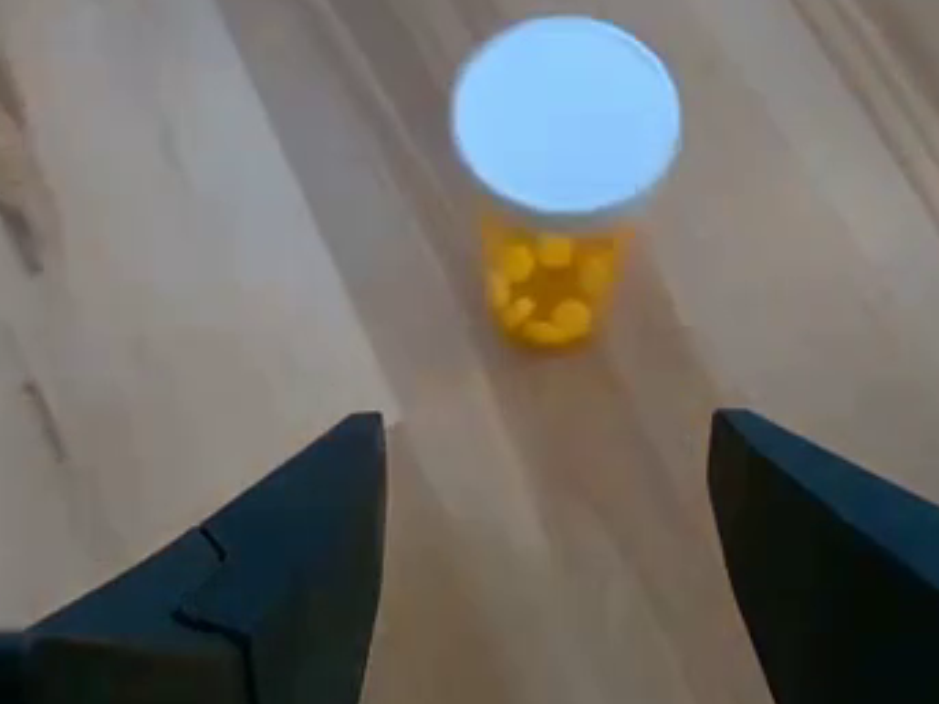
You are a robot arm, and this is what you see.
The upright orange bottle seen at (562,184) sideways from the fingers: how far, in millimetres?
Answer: 1 mm left
